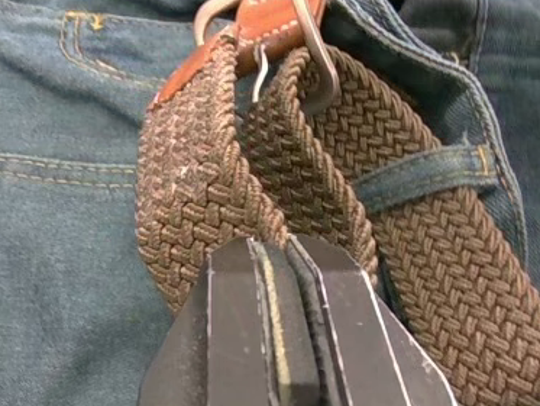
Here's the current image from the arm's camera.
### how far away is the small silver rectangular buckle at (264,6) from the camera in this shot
~16.9 cm.

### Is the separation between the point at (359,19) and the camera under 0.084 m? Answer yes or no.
No.

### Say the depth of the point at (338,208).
~12.8 cm.

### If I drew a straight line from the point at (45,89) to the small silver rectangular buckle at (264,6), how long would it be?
~10.1 cm.

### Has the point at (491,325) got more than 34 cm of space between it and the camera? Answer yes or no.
No.

